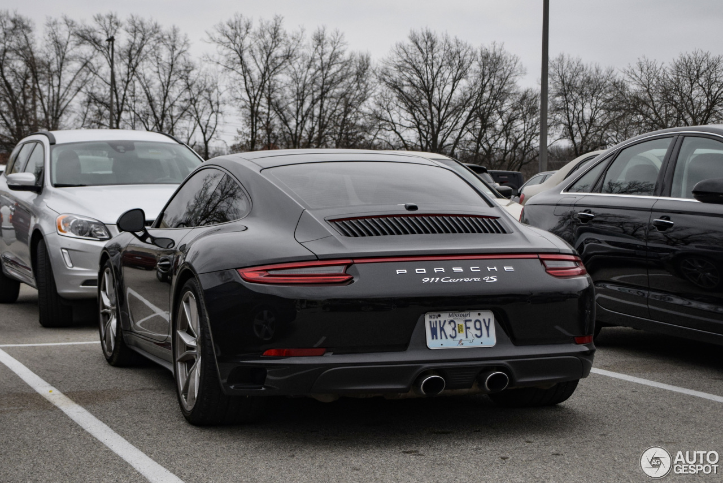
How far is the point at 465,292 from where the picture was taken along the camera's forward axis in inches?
145

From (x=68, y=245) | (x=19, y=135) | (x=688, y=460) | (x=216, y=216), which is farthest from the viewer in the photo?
(x=19, y=135)

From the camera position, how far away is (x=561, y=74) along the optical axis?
201 ft

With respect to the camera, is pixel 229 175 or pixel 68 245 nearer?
pixel 229 175

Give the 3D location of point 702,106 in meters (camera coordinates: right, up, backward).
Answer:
(17.50, 6.94, -44.59)

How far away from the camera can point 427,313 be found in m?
3.67

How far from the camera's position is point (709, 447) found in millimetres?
3807

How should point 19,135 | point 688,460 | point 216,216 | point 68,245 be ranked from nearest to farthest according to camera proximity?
1. point 688,460
2. point 216,216
3. point 68,245
4. point 19,135

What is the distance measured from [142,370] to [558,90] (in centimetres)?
5860

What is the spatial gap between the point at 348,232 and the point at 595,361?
2.97 meters

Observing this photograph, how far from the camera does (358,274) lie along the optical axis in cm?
364

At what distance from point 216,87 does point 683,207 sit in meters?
52.7

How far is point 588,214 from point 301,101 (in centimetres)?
5036

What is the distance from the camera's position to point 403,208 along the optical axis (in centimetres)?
407

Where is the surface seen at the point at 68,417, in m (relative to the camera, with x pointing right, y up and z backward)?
(-1.49, -0.90, -4.43)

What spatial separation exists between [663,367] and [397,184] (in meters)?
2.61

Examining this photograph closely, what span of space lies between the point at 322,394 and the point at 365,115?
52255 millimetres

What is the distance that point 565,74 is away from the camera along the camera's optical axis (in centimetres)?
6119

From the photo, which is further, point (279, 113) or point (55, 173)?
point (279, 113)

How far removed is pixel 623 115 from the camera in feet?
159

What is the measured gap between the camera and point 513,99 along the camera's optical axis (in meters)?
58.5

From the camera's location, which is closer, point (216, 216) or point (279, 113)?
point (216, 216)

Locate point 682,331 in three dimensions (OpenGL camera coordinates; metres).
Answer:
(2.07, -0.58, -5.61)
